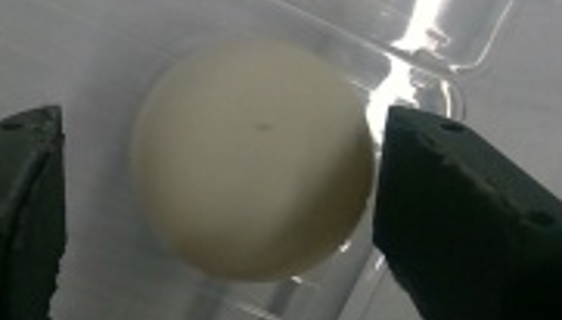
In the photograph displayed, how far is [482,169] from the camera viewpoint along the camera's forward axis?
0.09 metres

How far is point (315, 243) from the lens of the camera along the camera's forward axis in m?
0.09

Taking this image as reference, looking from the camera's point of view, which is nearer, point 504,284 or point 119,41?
point 504,284

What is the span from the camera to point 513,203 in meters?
0.08

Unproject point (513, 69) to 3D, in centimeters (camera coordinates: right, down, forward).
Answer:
(4.6, -1.9, 14.5)

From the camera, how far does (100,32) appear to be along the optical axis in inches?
4.91

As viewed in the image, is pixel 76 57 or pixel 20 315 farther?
pixel 76 57

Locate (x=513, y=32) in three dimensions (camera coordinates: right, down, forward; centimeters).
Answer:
(4.6, -2.6, 14.3)

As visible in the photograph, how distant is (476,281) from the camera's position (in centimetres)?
8.0

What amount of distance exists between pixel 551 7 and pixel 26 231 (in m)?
0.12

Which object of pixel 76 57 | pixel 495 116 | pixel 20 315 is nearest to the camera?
pixel 20 315

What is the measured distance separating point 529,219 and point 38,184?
0.06 m

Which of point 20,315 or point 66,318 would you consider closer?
point 20,315

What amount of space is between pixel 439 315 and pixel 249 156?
0.097 feet

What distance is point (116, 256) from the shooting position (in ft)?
0.45

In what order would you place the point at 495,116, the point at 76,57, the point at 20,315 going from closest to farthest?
1. the point at 20,315
2. the point at 76,57
3. the point at 495,116

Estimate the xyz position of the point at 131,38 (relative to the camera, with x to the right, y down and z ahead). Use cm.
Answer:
(-2.9, -2.3, 12.6)

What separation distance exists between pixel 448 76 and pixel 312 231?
0.06 metres

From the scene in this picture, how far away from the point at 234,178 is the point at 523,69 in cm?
8.4

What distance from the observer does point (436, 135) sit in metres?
0.09

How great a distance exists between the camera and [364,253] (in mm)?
147

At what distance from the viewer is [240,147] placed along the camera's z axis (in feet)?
0.28

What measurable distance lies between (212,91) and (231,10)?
46 millimetres
